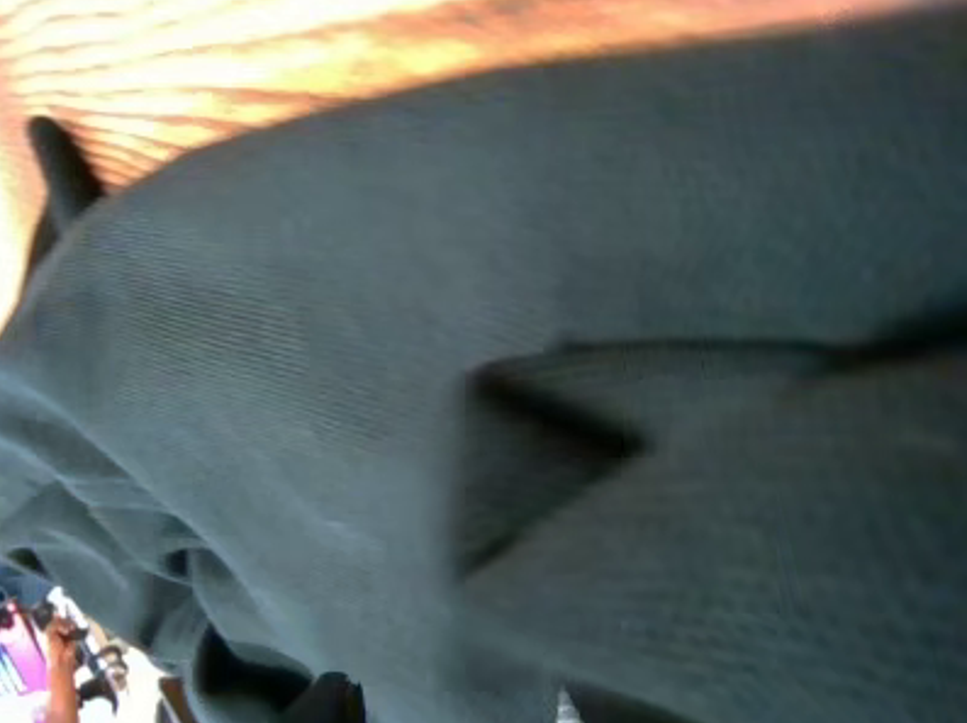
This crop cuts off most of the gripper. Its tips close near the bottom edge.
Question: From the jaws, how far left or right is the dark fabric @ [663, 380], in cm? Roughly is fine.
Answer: right 2 centimeters

